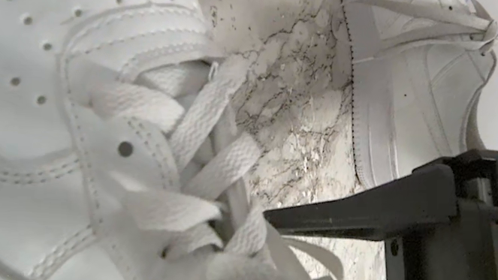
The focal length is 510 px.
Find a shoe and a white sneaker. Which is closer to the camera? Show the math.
Shoe: at (9, 82), depth: about 11.6 cm
White sneaker: at (420, 31), depth: about 38.8 cm
Compare the depths: 11.6 < 38.8
Closer to the camera: shoe
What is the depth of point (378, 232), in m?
0.202
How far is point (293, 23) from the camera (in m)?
0.345
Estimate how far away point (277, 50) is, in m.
0.325
